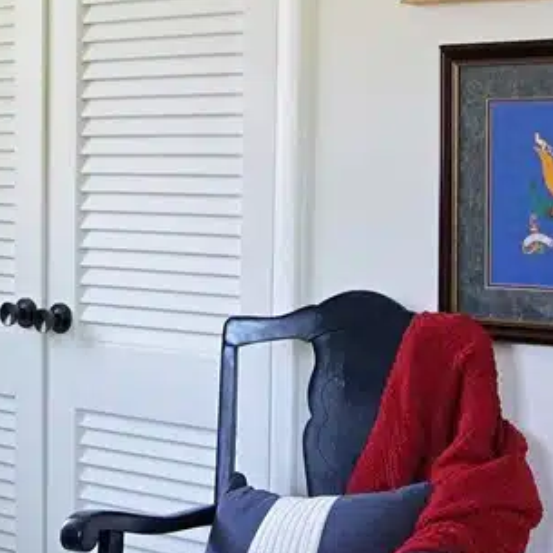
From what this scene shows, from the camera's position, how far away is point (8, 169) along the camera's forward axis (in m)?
3.34

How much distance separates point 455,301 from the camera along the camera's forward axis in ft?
8.59

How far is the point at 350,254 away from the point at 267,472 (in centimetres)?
44

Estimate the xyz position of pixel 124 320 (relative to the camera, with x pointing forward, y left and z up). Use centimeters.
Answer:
(316, 30, -9)

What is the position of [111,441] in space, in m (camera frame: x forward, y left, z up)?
(3.19, 0.33, -0.33)

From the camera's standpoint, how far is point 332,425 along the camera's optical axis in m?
2.63

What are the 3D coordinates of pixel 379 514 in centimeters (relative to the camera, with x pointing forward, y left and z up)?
(235, -15, -35)

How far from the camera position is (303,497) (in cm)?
258

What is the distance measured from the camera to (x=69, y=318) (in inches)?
127

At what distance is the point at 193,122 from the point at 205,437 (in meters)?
0.59

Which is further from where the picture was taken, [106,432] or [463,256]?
[106,432]

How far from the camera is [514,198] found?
255 centimetres

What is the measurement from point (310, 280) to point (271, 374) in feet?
0.63

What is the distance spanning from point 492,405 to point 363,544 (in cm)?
29

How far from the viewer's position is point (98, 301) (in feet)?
10.5

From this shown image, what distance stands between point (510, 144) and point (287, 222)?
46 cm

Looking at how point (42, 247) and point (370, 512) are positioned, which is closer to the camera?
point (370, 512)

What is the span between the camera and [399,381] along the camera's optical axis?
248 centimetres

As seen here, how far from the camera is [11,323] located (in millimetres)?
3329

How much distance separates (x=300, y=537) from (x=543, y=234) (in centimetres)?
61
